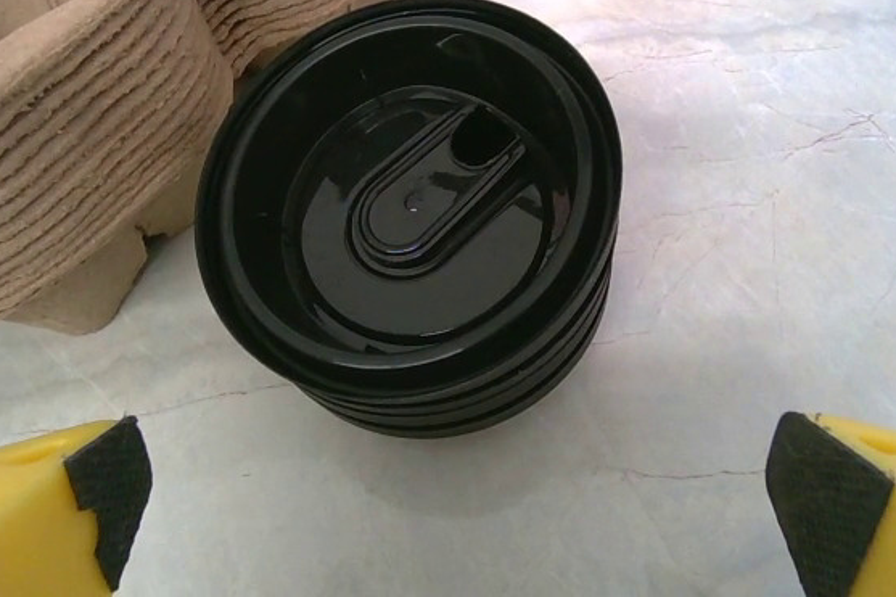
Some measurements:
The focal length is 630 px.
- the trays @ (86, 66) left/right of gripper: left
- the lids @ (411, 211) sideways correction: left: 1 centimeter
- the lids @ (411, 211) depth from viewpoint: 14 centimeters
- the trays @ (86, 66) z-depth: 13 centimeters
